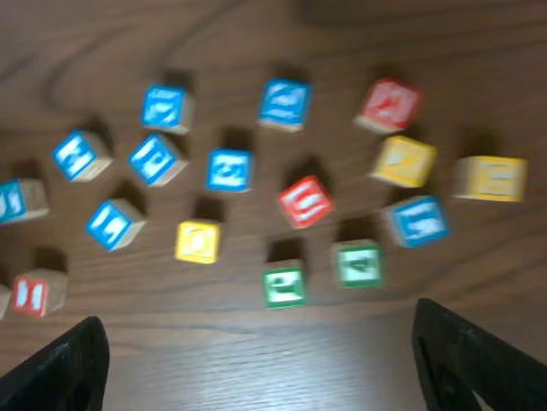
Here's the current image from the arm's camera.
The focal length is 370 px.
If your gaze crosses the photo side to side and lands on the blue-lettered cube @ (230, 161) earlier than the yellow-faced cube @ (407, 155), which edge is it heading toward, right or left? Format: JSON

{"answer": "right"}

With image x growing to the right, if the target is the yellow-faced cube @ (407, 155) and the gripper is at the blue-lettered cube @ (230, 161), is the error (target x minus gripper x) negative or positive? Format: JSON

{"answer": "positive"}

